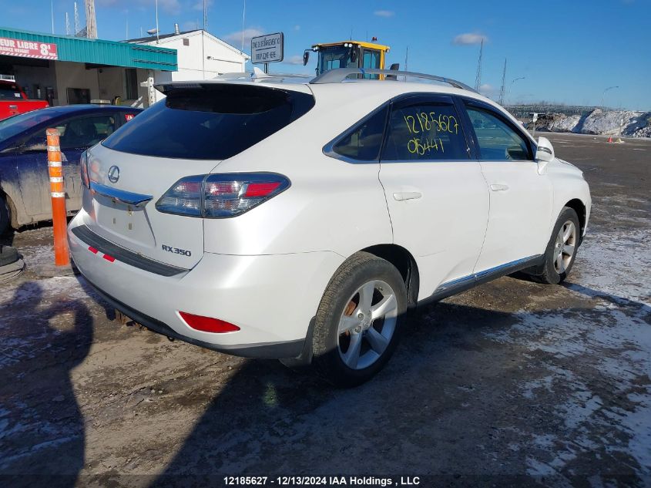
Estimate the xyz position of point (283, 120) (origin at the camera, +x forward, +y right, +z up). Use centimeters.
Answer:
(271, -22, 65)

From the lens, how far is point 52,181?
16.3 ft

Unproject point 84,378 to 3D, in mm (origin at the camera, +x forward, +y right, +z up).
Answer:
(3084, -1442, -806)

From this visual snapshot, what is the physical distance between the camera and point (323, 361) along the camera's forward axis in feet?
9.14

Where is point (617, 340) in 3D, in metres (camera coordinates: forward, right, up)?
(3.87, 2.19, -0.72)

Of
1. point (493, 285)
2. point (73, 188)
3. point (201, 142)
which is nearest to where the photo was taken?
point (201, 142)

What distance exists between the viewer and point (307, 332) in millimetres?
2660

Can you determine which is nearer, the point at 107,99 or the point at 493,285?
the point at 493,285

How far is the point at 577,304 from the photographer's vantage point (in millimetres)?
4613

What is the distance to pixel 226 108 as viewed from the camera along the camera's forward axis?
2.85 metres

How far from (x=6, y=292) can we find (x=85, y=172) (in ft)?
6.00

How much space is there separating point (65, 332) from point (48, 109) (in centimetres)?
402

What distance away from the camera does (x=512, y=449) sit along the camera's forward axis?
8.38ft

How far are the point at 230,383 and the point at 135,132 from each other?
1624 mm

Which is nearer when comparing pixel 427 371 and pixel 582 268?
pixel 427 371

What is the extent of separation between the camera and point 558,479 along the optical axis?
7.74ft

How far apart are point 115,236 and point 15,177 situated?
371cm

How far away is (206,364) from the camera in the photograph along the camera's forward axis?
330 cm

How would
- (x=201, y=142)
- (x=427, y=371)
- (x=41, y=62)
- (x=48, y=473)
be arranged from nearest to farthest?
(x=48, y=473), (x=201, y=142), (x=427, y=371), (x=41, y=62)

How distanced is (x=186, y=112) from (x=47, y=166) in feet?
12.7

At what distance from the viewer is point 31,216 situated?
5.99 metres

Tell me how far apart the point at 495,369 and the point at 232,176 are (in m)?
2.15

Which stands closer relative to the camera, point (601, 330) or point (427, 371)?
point (427, 371)
